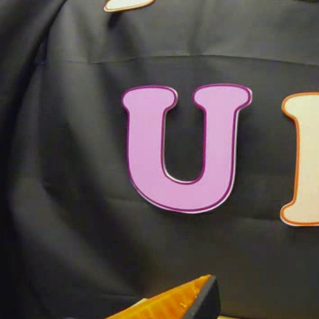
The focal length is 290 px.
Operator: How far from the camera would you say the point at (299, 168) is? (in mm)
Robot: about 489 mm
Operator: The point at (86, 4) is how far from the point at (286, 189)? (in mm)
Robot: about 958 mm
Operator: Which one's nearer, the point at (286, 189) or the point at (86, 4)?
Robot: the point at (286, 189)
